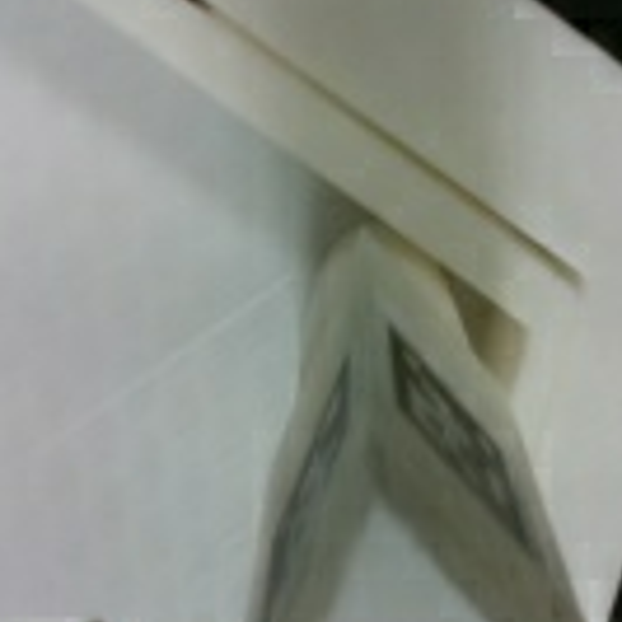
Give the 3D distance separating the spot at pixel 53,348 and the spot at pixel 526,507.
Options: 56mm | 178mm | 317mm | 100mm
100mm

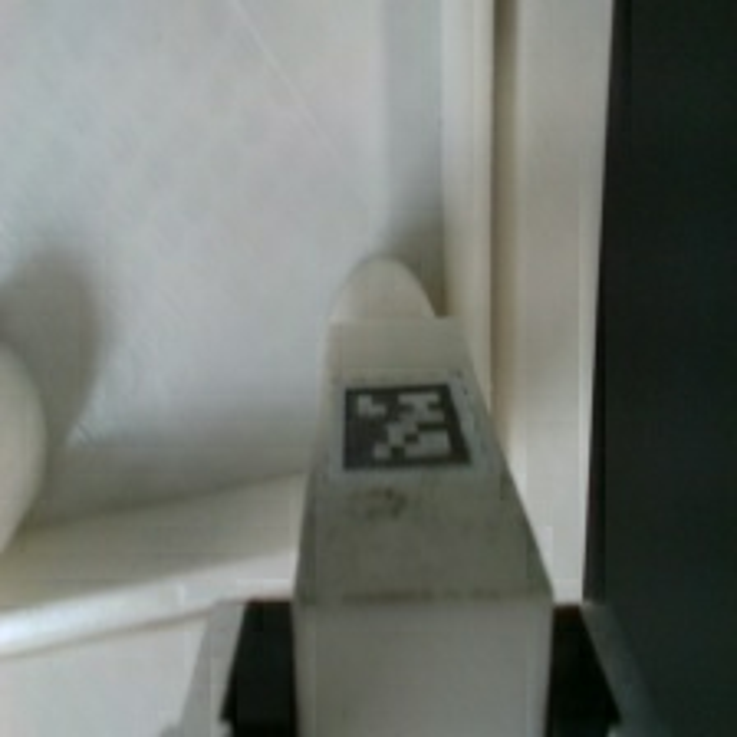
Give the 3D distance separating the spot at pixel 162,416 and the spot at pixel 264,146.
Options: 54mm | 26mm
54mm

